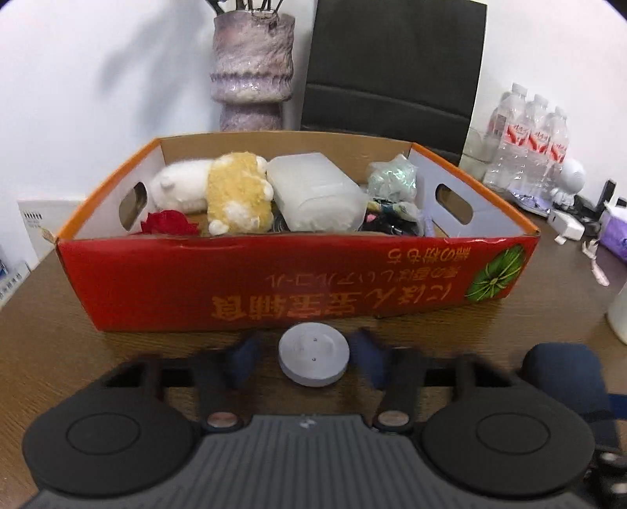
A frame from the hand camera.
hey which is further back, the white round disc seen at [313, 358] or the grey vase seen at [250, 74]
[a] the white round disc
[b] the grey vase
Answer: [b] the grey vase
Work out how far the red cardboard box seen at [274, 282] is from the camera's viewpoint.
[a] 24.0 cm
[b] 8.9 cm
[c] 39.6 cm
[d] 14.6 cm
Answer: [d] 14.6 cm
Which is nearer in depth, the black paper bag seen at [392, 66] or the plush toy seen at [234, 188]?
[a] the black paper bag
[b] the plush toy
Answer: [b] the plush toy
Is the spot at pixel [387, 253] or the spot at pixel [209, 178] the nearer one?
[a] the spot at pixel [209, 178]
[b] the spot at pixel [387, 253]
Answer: [b] the spot at pixel [387, 253]
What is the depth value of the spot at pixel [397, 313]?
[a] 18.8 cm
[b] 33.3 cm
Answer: [a] 18.8 cm
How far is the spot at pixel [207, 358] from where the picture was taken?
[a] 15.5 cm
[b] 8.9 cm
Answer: [b] 8.9 cm
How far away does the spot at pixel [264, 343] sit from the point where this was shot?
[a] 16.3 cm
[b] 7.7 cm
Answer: [a] 16.3 cm
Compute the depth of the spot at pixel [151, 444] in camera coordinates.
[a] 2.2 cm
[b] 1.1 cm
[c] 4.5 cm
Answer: [c] 4.5 cm
